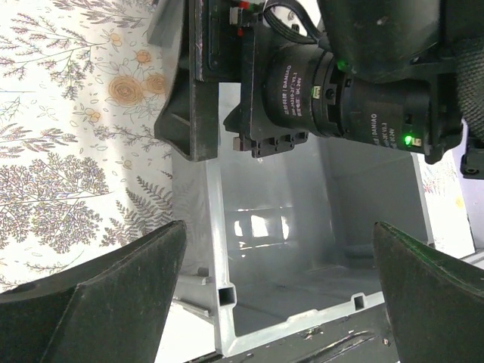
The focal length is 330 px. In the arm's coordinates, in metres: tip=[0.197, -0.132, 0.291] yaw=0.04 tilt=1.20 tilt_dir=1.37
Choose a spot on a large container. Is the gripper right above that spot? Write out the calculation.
Large container: pixel (279, 212)
Spot straight below the gripper: (152, 252)
Gap right in the image: about 0.175 m
Gap up in the image: about 0.066 m
Image right, in the arm's axes = (cos(yaw), sin(yaw)) = (cos(0.04), sin(0.04)) = (0.999, 0.040)
Image up, in the arm's axes = (-sin(yaw), cos(yaw)) = (-0.040, 0.999)
Move = gap right * image right + gap up * image up = 0.175 * (0.999, 0.040) + 0.066 * (-0.040, 0.999) = (0.172, 0.073) m
Target = tip + move = (0.197, -0.132) + (0.172, 0.073) = (0.369, -0.059) m
Length of the move = sqrt(0.172^2 + 0.073^2) = 0.187 m
Lined up (within 0.02 m)? 0.187 >= 0.02, so no
